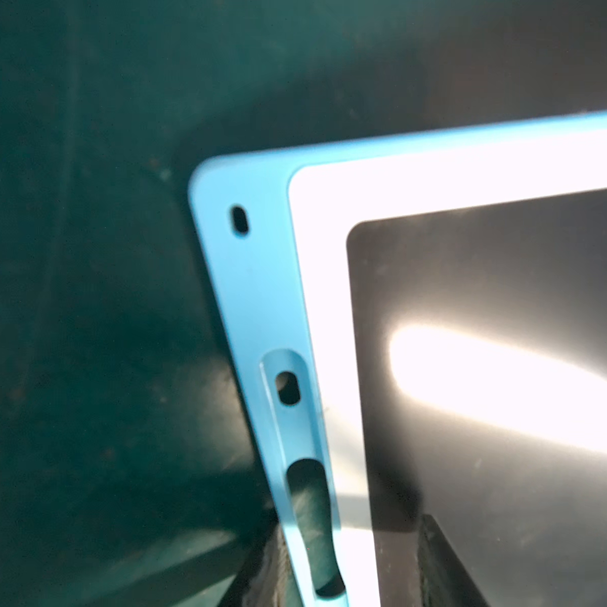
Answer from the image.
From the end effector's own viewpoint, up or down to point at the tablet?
up
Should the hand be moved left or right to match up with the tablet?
right
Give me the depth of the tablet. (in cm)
8 centimetres
